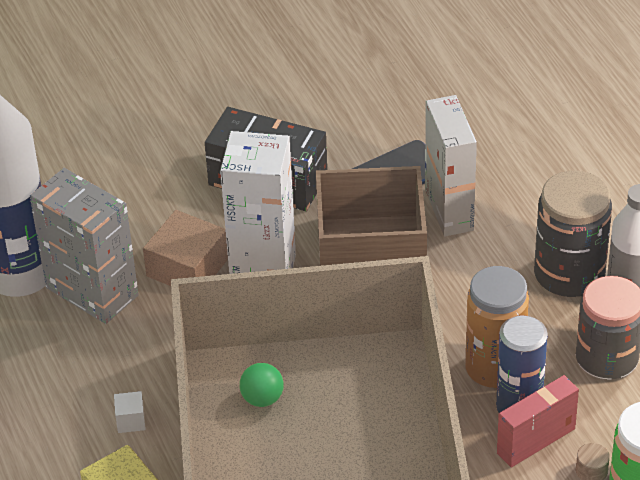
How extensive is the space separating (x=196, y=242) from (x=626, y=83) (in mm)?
651

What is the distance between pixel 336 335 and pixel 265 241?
0.141 m

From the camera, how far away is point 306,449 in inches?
95.43

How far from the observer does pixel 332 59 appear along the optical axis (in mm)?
2895

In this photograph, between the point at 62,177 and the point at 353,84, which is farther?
the point at 353,84

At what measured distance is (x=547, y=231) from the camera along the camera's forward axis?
8.244 ft

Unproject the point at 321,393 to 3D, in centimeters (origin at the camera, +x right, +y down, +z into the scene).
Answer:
(0.2, 17.9, 248.1)

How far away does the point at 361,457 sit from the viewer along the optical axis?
95.02 inches

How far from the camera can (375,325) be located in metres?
2.534

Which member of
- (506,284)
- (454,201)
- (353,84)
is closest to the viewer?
(506,284)

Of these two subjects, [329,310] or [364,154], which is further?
[364,154]

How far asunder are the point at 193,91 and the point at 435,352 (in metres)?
0.637

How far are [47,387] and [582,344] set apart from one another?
62.9 centimetres

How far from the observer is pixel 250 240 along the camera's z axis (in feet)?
8.314

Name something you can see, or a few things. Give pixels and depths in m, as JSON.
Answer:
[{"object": "cube", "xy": [129, 412], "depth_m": 2.432}, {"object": "box", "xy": [185, 249], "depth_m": 2.582}]

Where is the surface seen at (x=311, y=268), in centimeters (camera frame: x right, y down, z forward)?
(-1.0, 3.3, 246.0)

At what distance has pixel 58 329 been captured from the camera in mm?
2567

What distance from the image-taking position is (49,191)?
250.1cm
